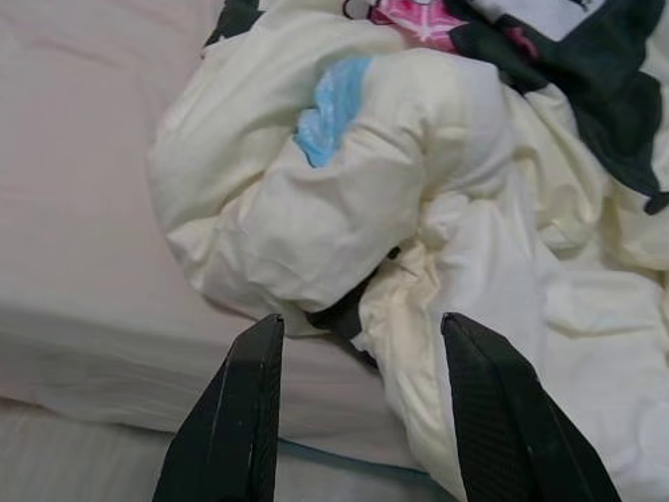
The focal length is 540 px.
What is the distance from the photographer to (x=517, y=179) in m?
0.311

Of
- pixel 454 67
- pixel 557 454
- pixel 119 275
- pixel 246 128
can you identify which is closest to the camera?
pixel 557 454

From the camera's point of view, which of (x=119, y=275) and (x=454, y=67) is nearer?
(x=454, y=67)

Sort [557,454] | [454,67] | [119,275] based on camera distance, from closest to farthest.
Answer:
[557,454], [454,67], [119,275]

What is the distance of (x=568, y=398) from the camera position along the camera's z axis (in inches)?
11.69

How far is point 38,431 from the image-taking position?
2.701ft

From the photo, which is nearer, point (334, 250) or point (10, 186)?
point (334, 250)

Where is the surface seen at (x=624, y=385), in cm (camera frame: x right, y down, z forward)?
(16.2, 7.6, 31.0)

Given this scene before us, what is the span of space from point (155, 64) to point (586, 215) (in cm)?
44.6

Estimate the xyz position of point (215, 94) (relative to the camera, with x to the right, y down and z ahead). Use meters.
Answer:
(-0.083, -0.108, 0.376)

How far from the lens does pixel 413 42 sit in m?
0.352

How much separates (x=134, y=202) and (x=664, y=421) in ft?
1.381

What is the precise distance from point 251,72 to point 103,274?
0.209 metres

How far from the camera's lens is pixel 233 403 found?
0.079 metres

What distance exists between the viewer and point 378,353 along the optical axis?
0.327 m

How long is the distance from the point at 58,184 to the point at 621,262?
46.7 centimetres

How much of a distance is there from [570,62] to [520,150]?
55 mm

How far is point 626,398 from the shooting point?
1.008 feet

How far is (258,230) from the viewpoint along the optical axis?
1.051ft

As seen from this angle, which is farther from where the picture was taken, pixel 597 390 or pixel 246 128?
pixel 246 128

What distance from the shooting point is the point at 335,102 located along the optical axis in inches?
12.90

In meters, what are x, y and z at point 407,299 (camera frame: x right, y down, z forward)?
(0.042, 0.028, 0.317)

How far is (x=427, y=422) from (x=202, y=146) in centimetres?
23.0
